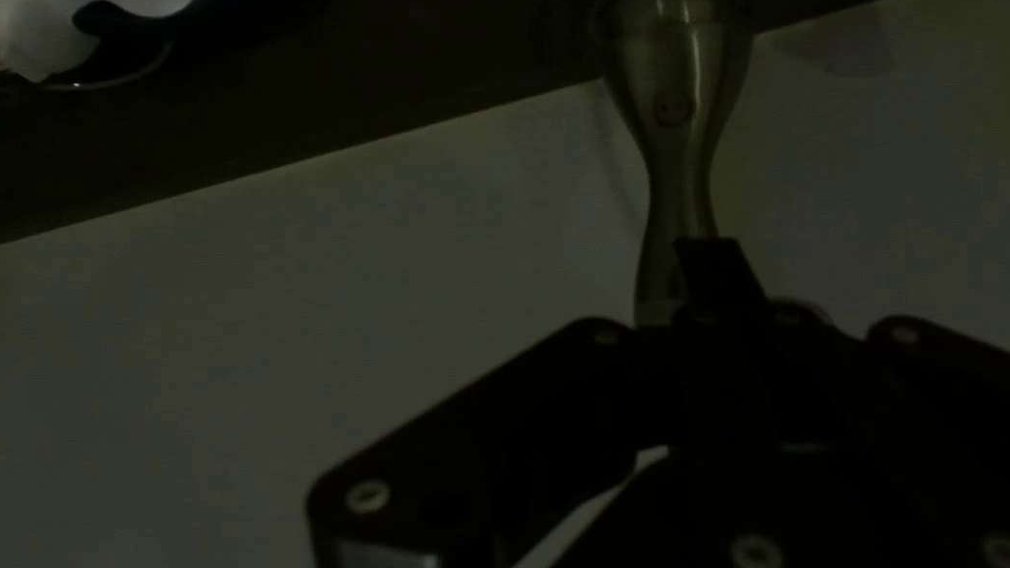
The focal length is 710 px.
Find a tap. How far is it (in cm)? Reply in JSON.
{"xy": [668, 21], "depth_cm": 20.8}
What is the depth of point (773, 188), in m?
0.312
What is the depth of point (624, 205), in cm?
32.8
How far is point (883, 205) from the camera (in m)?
0.300
